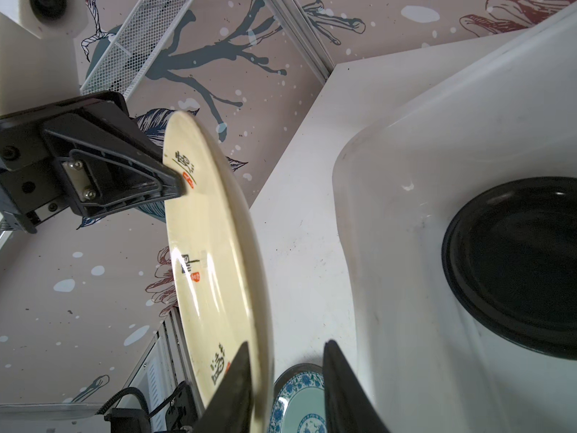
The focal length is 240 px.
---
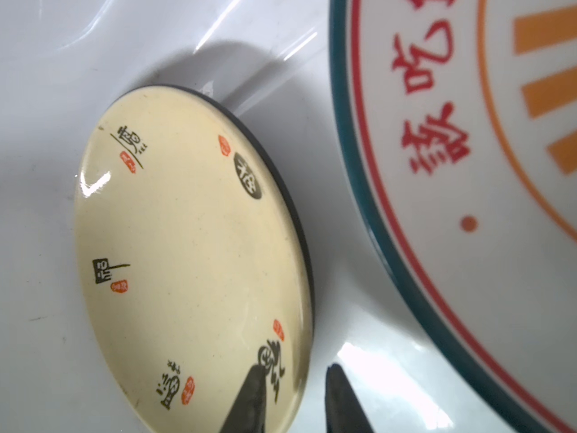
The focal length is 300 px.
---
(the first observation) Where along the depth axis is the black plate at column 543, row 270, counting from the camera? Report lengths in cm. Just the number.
21.6
